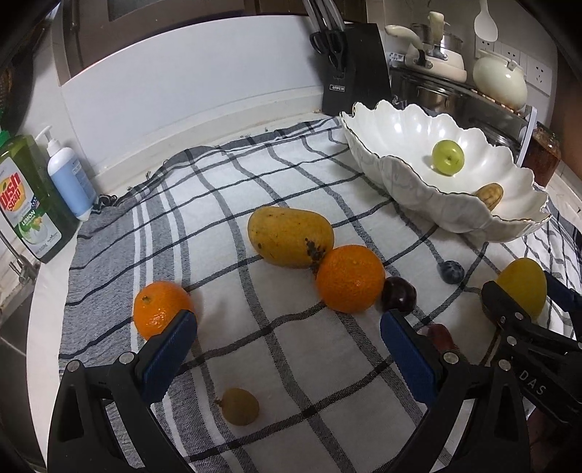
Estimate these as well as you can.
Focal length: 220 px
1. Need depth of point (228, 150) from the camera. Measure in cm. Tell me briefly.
It's about 32.5 cm away.
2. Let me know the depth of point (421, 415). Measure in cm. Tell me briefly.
Around 9.2 cm.
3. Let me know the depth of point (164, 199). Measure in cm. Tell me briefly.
It's 26.4 cm away.
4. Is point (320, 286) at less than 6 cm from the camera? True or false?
false
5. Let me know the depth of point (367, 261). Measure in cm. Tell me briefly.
It's roughly 13.5 cm from the lens.
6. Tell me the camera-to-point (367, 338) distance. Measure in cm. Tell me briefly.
Roughly 13.3 cm from the viewpoint.
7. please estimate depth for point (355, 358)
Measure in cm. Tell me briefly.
Somewhere near 12.5 cm.
